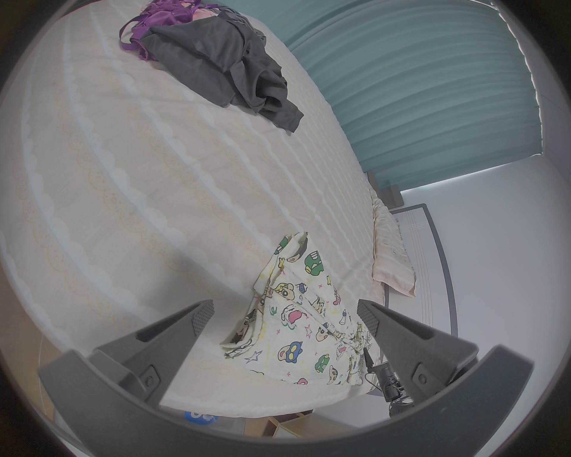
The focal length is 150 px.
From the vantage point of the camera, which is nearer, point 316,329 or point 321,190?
point 316,329

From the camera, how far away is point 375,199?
1055 millimetres

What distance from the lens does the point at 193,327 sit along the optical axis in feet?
0.218

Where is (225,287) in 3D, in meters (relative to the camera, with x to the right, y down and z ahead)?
(-0.069, 0.069, 0.168)

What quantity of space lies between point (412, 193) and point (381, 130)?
748 millimetres

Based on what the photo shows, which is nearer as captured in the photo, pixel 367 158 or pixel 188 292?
pixel 188 292

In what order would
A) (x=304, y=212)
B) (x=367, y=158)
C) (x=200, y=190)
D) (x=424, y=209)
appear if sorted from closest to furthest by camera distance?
(x=200, y=190)
(x=304, y=212)
(x=424, y=209)
(x=367, y=158)

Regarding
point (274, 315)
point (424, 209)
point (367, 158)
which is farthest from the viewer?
point (367, 158)

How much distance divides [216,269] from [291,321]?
0.475 ft

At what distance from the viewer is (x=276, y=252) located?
239 mm

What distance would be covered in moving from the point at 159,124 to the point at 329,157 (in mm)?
551

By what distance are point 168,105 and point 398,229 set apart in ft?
5.025

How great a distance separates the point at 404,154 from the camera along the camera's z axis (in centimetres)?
117.6

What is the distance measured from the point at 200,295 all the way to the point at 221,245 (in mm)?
63

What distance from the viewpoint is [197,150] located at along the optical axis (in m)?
0.171

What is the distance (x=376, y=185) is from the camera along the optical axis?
4.886 feet

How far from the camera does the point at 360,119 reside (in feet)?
3.610

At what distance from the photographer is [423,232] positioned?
0.993 m

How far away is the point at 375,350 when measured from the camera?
0.607 m

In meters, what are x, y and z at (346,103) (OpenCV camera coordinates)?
(0.523, -1.069, 1.034)

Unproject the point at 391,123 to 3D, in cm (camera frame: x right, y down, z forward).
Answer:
(93.4, -92.4, 101.3)

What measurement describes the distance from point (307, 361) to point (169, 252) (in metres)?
0.285

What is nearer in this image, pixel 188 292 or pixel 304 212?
pixel 188 292
